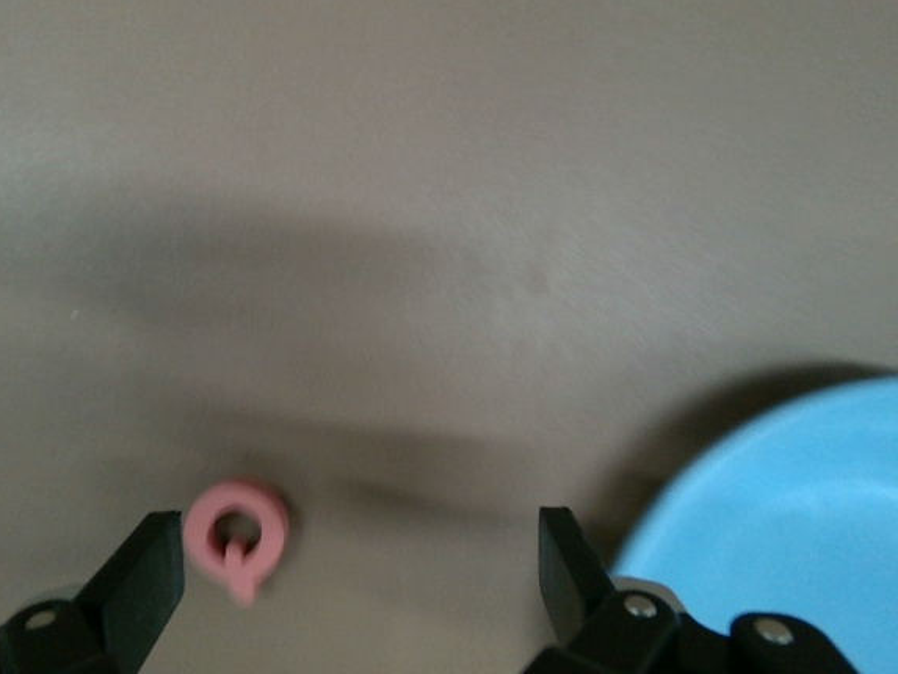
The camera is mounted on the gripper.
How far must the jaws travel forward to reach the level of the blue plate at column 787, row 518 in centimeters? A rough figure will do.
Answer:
3 cm
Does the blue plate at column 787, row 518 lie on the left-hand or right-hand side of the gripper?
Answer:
right
